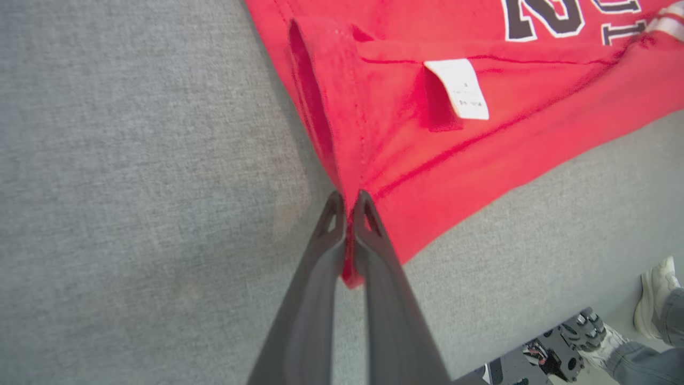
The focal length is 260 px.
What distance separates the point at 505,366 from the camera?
40.8cm

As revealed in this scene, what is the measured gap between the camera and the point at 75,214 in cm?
9.7

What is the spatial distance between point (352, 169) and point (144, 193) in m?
0.086

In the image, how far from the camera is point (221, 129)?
111 mm

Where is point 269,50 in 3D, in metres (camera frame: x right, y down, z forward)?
(-0.032, -0.059, 0.112)

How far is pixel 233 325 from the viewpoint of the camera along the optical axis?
117 millimetres

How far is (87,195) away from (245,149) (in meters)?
0.063

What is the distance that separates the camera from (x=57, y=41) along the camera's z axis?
0.307 ft

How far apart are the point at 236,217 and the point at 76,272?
0.212 feet

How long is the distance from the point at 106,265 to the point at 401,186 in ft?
0.443

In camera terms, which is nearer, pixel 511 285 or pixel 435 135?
pixel 435 135

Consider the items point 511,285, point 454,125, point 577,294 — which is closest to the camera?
point 454,125

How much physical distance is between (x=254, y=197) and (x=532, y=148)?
0.168 meters

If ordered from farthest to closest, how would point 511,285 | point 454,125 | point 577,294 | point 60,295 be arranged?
point 577,294, point 511,285, point 454,125, point 60,295

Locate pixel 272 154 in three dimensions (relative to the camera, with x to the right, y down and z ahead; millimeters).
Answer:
(-31, -14, 117)

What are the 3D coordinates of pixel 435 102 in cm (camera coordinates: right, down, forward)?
(4.9, -4.4, 13.8)

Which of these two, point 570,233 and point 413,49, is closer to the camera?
point 413,49

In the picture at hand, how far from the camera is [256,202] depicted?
0.381 ft

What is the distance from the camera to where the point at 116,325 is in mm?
103

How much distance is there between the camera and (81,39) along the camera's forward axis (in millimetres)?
96

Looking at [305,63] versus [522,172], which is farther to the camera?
[522,172]

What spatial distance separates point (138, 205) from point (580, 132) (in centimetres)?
25.8

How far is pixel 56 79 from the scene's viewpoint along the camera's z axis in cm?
9.4
